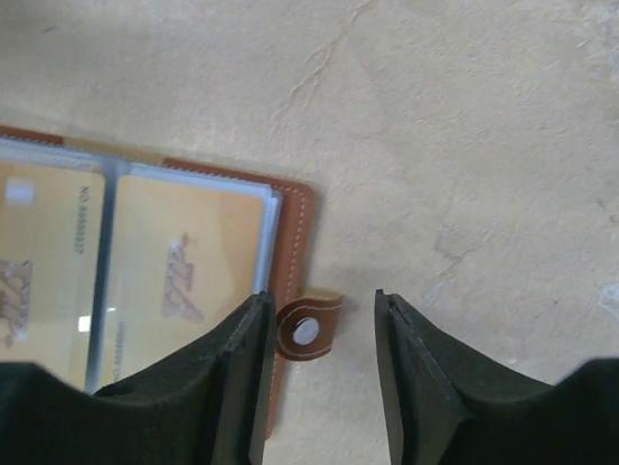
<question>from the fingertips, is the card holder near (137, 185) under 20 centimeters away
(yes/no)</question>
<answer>Yes</answer>
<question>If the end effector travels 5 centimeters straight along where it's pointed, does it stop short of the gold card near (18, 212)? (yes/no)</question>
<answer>No</answer>
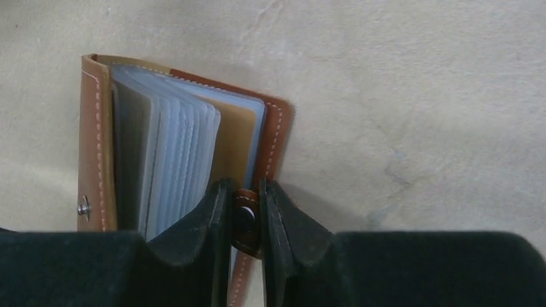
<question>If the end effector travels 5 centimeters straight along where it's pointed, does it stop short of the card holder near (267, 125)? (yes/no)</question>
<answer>No</answer>
